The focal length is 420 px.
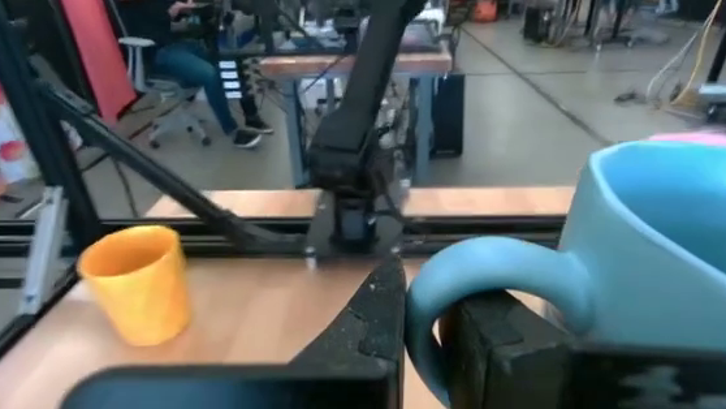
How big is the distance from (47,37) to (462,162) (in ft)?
9.284

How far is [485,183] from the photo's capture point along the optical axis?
2.391 m

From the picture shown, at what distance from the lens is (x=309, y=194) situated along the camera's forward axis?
27.53 inches

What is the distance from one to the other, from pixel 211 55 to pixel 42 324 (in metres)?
1.560

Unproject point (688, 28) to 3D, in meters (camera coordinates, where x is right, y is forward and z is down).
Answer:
(3.756, 4.815, -2.030)

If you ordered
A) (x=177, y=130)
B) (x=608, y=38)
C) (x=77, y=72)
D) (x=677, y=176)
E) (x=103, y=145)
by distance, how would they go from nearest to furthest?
(x=677, y=176) → (x=103, y=145) → (x=77, y=72) → (x=177, y=130) → (x=608, y=38)

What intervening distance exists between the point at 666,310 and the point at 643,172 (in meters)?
0.058

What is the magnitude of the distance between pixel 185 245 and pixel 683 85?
436.3 centimetres

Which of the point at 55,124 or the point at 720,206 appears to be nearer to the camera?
the point at 720,206

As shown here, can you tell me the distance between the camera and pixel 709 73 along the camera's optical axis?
337.8cm

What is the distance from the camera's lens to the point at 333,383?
1.36 inches

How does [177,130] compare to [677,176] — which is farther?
[177,130]

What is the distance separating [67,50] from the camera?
296.2 cm

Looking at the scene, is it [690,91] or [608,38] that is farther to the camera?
[608,38]

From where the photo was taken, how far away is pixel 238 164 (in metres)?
2.802

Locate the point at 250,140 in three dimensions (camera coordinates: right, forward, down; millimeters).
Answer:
(-835, 3172, -477)

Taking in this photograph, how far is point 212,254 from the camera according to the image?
1.822 ft

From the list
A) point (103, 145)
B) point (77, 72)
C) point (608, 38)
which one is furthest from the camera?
point (608, 38)

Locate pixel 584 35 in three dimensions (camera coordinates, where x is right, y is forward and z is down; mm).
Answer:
(2700, 5114, -2049)

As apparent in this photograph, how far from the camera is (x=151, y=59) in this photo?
2.992m

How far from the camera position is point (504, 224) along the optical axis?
0.560 meters

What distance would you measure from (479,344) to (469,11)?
20.750ft

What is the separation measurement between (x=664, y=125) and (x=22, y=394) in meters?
3.638
